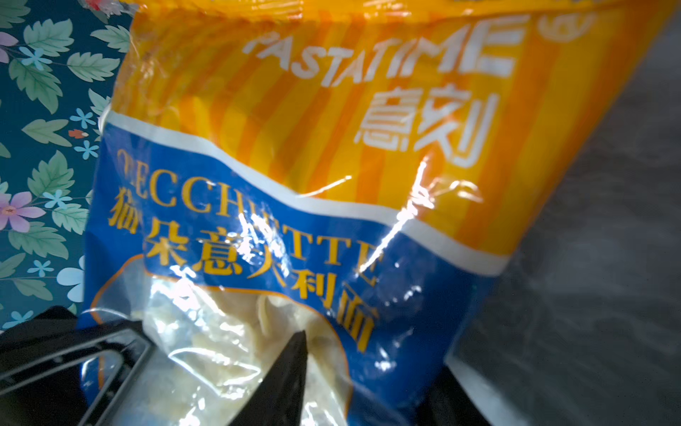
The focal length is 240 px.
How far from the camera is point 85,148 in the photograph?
1.442ft

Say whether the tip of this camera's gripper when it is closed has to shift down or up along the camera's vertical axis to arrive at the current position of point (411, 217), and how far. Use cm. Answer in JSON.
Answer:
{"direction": "up", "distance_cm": 4.7}

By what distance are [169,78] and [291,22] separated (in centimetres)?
6.4

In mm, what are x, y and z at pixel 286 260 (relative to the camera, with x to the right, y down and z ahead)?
(-25, 19, 87)

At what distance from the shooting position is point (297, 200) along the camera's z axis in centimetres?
8.0

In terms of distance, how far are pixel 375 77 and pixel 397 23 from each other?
0.016 m

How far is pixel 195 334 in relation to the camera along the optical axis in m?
0.111

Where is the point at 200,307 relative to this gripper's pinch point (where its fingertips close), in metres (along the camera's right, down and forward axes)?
(-0.070, -0.007, 0.013)

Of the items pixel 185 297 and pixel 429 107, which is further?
pixel 185 297

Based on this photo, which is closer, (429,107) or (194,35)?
(429,107)

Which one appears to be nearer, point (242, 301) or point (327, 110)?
point (327, 110)

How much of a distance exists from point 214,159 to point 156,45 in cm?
7.9

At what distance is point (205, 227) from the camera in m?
0.101

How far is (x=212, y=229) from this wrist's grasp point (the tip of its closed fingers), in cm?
7.3

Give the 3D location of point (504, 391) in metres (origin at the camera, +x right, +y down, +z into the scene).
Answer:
(0.052, 0.061, 0.084)

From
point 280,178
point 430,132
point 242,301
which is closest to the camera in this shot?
point 430,132

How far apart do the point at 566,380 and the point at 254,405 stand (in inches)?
3.54

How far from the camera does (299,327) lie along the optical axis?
8.7 cm

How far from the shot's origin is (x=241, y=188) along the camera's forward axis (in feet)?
0.296

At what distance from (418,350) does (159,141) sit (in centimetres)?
12.9

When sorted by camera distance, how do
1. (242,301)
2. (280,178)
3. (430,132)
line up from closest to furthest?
1. (430,132)
2. (280,178)
3. (242,301)

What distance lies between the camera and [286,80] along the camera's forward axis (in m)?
0.083

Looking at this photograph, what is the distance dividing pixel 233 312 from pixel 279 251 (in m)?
0.038

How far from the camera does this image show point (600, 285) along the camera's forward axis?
6.4 centimetres

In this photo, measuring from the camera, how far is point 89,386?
0.348 ft

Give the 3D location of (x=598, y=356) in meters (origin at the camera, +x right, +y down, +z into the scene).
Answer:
(0.067, 0.039, 0.066)

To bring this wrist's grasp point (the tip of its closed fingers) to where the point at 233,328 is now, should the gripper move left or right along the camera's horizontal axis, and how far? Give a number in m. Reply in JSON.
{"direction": "left", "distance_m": 0.051}
